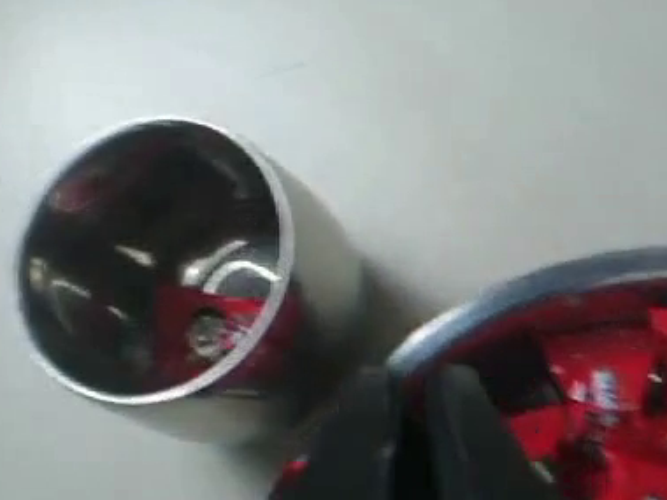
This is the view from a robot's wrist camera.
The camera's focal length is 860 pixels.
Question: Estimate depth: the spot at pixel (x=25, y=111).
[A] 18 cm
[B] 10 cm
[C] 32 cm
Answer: [C] 32 cm

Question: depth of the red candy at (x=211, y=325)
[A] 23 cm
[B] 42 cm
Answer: [A] 23 cm

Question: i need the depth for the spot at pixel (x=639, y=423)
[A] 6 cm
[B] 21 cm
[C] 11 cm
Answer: [B] 21 cm

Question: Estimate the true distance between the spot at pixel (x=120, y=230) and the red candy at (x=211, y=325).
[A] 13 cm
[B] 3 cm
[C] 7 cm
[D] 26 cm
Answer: [B] 3 cm

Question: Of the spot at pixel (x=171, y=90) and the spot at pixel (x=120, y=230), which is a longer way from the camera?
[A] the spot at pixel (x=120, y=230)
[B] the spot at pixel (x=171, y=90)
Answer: [B] the spot at pixel (x=171, y=90)

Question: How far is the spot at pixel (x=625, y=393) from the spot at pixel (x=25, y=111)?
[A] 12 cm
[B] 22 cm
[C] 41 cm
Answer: [B] 22 cm

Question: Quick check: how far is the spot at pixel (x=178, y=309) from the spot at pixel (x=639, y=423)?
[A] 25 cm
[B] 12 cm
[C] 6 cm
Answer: [B] 12 cm

